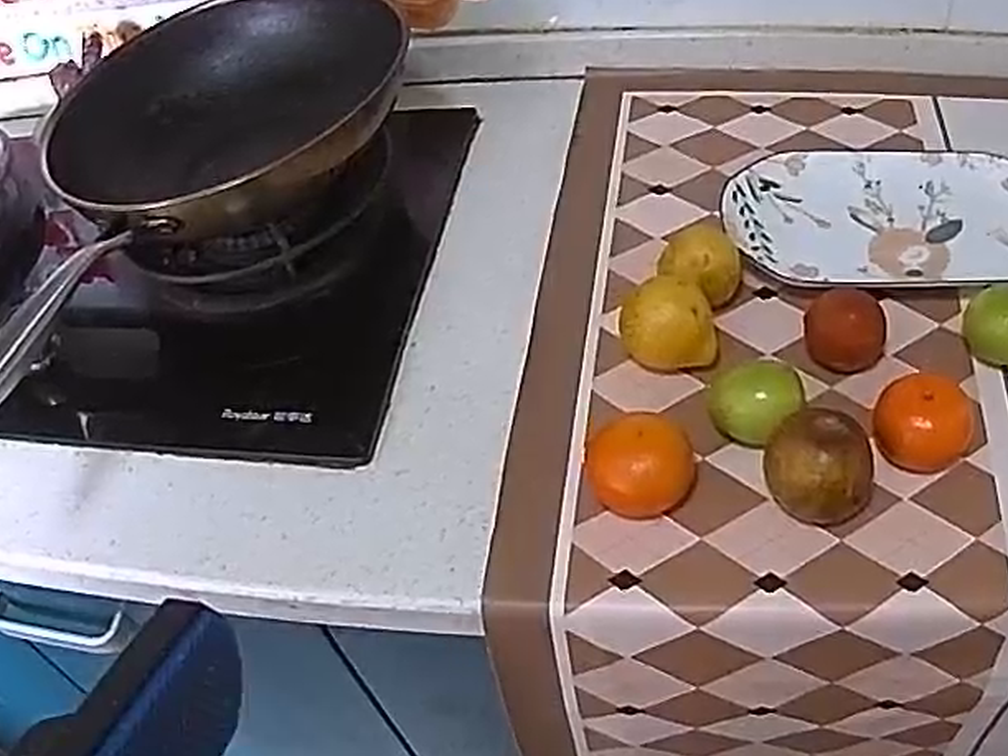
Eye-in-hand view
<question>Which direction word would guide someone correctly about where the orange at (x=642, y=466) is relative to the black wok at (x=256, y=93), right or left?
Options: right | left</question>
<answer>right</answer>
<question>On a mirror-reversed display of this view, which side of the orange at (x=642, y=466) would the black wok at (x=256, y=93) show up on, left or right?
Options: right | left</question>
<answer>right</answer>
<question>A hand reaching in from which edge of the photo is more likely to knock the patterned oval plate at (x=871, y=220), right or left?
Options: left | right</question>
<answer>right</answer>
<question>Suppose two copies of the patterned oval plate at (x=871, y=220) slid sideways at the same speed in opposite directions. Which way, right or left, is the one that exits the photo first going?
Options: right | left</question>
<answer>right</answer>
